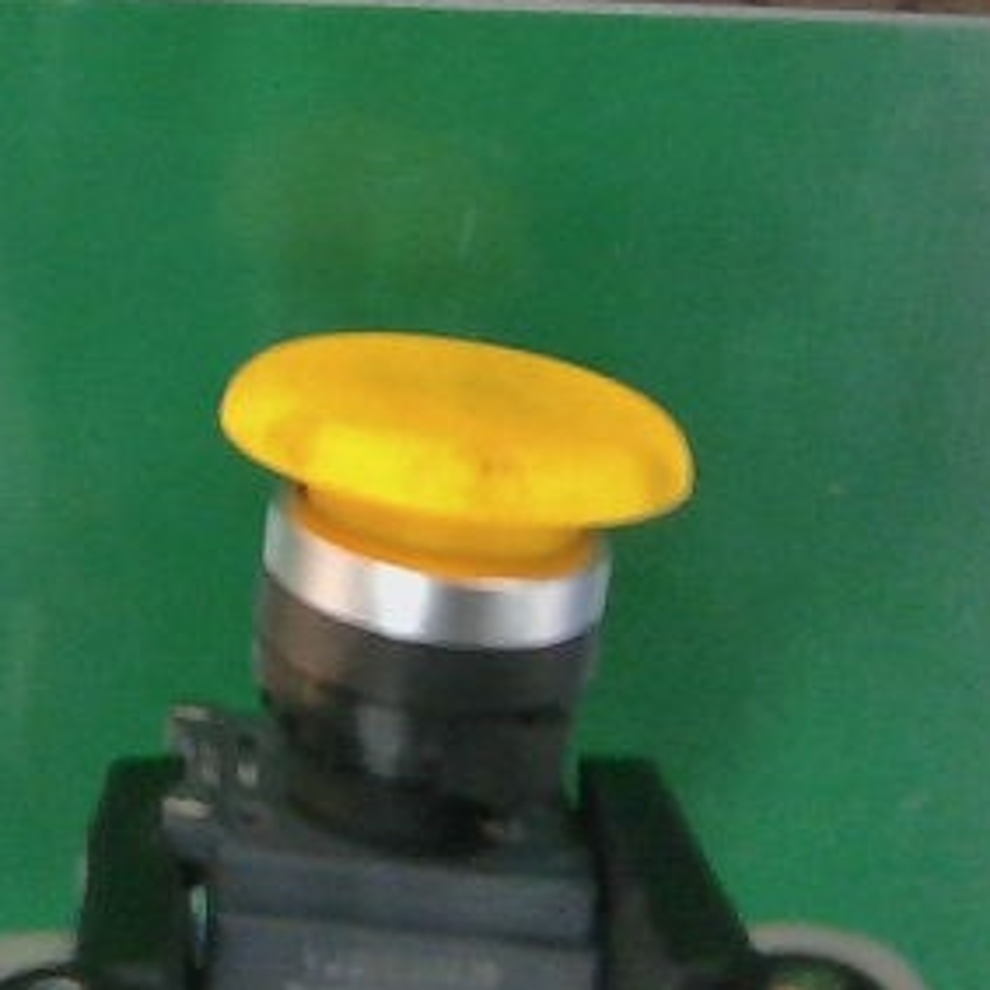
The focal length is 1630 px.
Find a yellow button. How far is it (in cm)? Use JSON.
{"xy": [456, 460], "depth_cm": 13.9}
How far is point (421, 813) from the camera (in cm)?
13.8
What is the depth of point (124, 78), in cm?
16.8
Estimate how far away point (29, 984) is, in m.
0.113
